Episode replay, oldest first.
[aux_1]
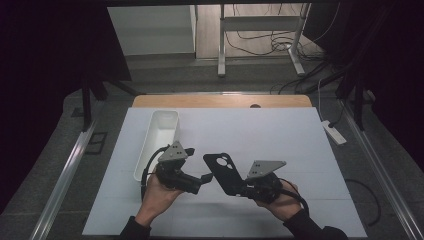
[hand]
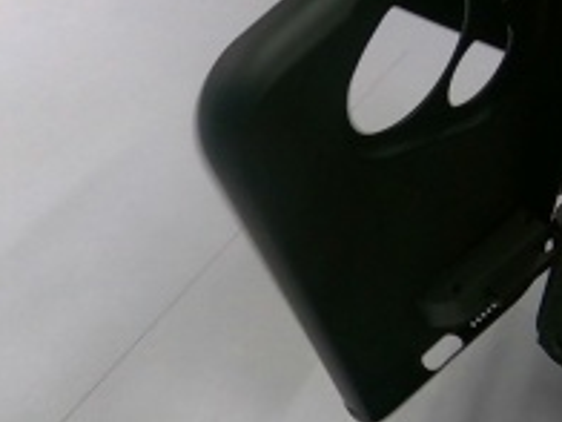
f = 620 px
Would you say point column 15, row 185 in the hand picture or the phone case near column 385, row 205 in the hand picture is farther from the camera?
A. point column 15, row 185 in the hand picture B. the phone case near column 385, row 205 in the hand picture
A.
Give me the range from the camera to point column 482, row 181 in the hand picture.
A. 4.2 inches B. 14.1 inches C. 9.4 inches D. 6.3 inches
D.
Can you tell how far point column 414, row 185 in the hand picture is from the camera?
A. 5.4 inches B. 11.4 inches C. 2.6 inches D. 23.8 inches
A.
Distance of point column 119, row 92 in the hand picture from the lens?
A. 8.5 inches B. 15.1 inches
B.
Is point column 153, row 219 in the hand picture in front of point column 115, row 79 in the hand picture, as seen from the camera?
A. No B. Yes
B.
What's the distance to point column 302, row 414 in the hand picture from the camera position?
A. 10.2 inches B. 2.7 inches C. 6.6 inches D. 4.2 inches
A.
